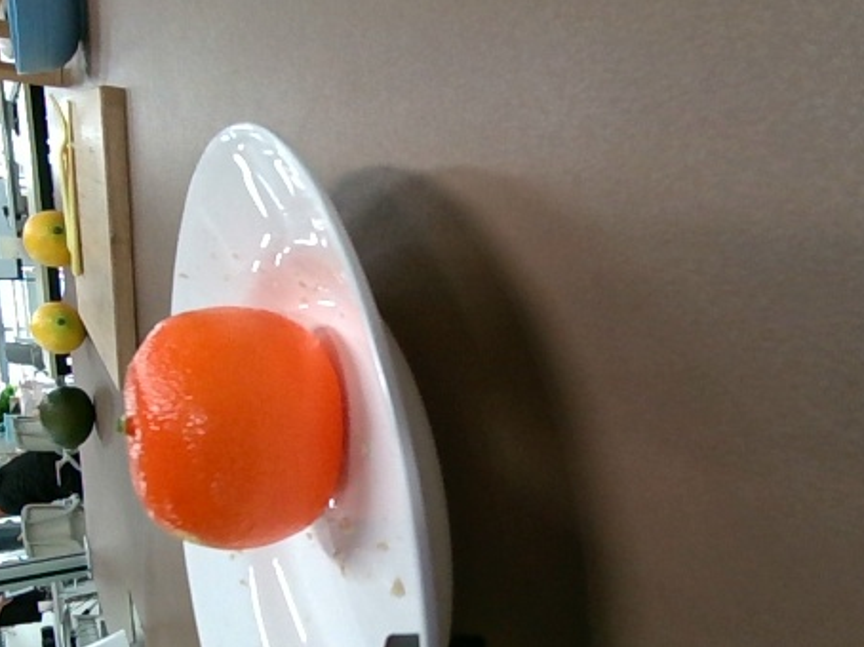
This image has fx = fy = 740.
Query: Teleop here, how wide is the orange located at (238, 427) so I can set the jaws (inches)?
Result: 2.4 in.
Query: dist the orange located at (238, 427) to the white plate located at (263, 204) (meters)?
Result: 0.067 m.
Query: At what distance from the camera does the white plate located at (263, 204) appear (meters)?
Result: 0.211 m.
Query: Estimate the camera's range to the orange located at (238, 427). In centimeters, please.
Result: 18.8 cm.
